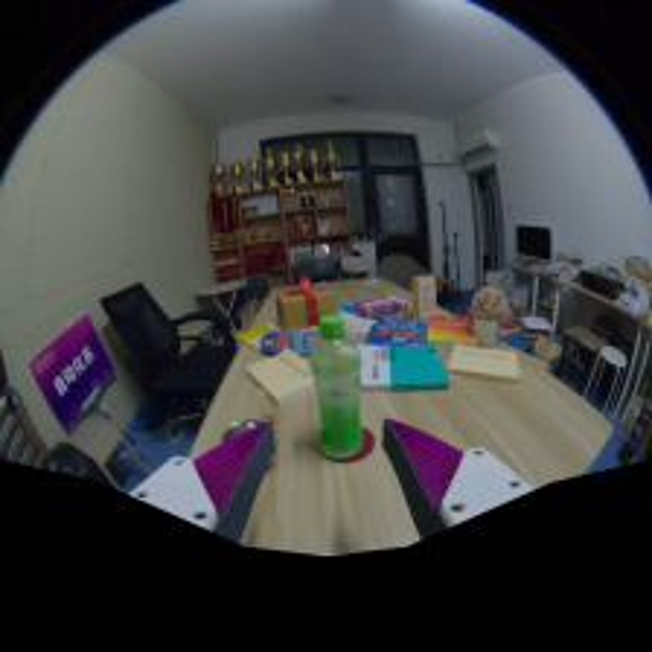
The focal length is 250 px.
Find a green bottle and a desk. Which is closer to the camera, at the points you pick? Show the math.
Green bottle: pixel (339, 388), depth ≈ 29.0 cm
Desk: pixel (510, 423), depth ≈ 32.8 cm
Depths: 29.0 < 32.8
Answer: green bottle
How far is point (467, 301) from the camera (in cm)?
325.3
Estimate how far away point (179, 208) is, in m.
2.02
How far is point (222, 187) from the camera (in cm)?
273.3
